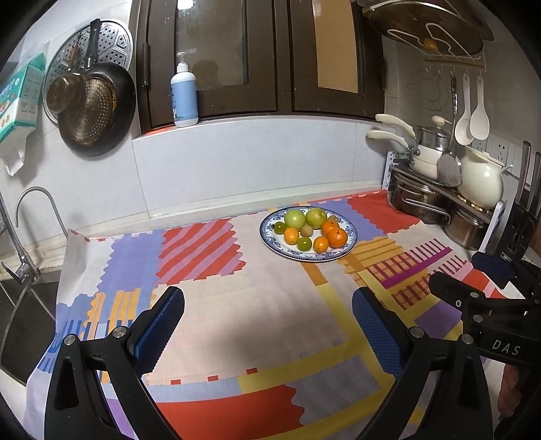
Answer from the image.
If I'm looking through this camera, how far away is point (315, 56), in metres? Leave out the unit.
0.427
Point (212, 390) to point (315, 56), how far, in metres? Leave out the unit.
0.755
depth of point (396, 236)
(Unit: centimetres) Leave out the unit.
44.6
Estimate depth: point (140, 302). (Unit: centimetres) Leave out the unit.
30.0
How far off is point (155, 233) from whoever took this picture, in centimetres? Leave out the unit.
47.4
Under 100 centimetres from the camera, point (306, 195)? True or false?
true
